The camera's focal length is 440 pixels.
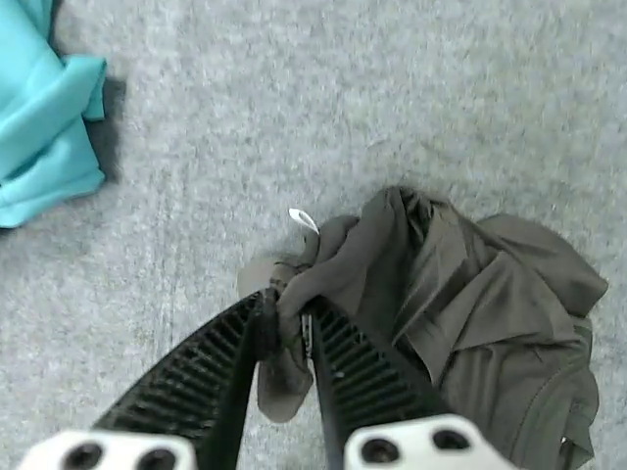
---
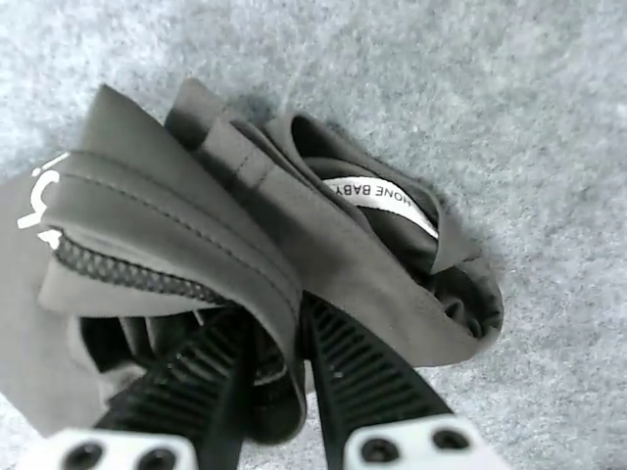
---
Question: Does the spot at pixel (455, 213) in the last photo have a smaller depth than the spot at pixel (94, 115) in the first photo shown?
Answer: Yes

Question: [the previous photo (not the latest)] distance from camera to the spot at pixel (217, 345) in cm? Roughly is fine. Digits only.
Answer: 10

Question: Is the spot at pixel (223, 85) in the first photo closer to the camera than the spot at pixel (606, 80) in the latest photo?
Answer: No

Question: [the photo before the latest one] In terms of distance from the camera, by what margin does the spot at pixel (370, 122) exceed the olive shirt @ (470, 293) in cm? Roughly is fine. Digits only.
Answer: 6

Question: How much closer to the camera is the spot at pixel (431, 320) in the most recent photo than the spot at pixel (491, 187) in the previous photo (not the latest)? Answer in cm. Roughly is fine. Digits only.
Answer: 15

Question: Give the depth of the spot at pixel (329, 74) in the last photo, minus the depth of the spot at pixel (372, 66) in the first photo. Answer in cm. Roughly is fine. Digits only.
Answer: -15

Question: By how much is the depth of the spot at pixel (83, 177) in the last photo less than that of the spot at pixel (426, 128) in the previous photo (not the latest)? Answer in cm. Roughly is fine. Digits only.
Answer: 19

